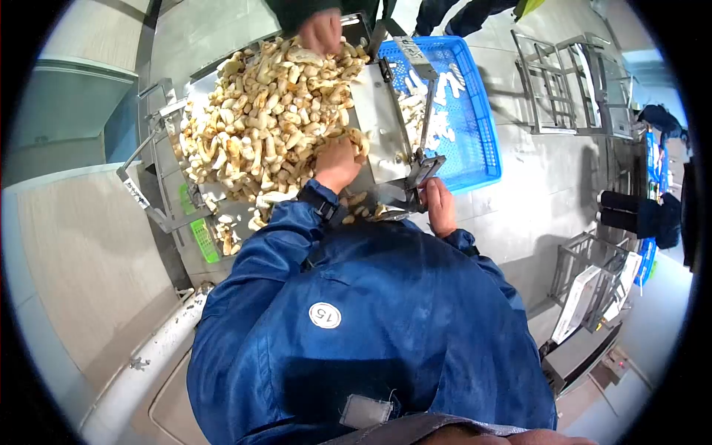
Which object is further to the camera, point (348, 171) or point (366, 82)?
point (366, 82)

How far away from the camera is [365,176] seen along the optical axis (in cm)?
55.9

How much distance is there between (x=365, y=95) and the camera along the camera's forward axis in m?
0.506

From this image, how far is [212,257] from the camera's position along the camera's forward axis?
755 mm

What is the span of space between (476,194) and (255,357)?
4.958 feet

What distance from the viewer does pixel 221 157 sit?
0.431 m

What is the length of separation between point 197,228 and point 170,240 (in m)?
0.971

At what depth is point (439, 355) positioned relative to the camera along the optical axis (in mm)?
170

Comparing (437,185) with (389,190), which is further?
(389,190)

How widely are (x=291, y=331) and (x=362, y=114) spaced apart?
0.491 metres

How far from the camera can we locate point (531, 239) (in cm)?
146.5

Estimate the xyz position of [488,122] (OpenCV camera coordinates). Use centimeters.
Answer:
(50.5, -33.7, 67.3)

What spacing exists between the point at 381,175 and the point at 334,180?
6.51 inches

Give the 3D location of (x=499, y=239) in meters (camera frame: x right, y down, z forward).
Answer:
(1.106, 0.186, 1.416)

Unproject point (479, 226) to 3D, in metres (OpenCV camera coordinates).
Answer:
(0.904, 0.084, 1.417)

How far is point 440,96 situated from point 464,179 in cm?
32.7

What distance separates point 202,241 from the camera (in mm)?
756

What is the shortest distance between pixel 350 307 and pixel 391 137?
436 millimetres

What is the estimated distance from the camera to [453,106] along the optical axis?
736 mm

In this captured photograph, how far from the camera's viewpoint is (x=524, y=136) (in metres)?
1.231
